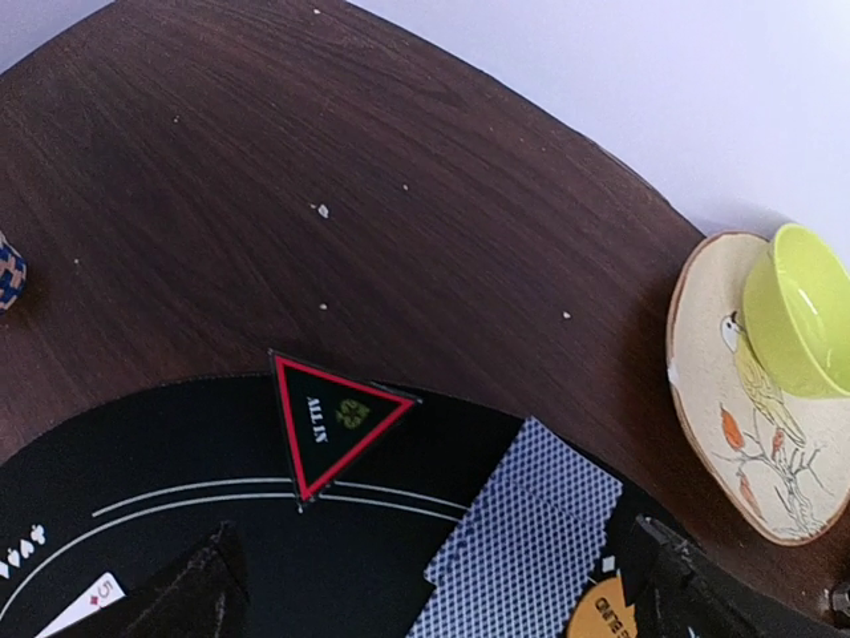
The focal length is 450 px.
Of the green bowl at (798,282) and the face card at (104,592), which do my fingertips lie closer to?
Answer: The face card
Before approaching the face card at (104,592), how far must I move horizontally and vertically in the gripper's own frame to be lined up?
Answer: 14.2 cm left / 7.4 cm down
